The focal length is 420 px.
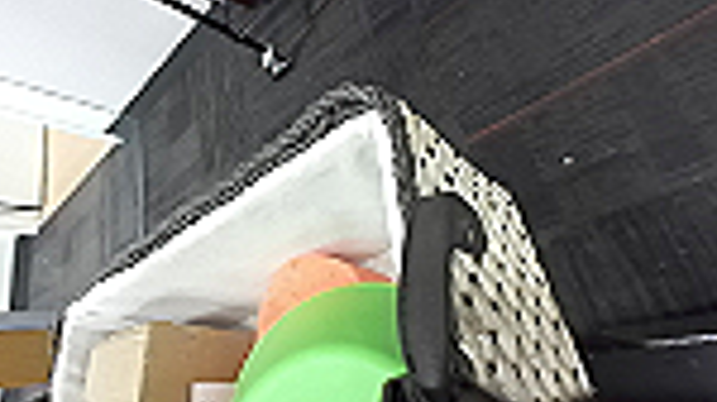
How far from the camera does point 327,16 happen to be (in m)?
1.260

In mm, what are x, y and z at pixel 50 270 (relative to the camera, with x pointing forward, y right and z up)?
(2583, -1938, -436)

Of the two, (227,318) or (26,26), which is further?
(26,26)

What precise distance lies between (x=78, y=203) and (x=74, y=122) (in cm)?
69.9

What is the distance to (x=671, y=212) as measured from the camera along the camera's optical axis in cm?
66.2

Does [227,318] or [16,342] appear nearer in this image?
[227,318]

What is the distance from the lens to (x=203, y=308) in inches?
15.81

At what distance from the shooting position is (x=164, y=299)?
0.371 meters

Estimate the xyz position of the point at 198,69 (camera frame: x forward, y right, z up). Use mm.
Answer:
(1731, -672, 553)

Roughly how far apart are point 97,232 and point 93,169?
41.3cm

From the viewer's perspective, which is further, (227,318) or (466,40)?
(466,40)

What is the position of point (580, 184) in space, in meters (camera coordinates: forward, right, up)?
(0.751, 0.398, 0.030)

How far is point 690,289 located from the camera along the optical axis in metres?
0.635

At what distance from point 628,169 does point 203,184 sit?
4.468 ft

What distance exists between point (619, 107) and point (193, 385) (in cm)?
77.4

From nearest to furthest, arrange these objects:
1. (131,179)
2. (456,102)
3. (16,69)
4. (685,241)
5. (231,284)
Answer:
(231,284), (685,241), (456,102), (16,69), (131,179)

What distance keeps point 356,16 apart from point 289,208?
3.381ft

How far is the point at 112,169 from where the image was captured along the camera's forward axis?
2.166 meters

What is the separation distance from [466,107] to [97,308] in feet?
2.577

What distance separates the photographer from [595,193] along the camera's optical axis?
734 mm

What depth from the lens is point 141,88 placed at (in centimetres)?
183.9

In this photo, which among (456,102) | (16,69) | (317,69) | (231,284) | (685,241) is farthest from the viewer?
(16,69)

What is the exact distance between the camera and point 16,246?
2.829m
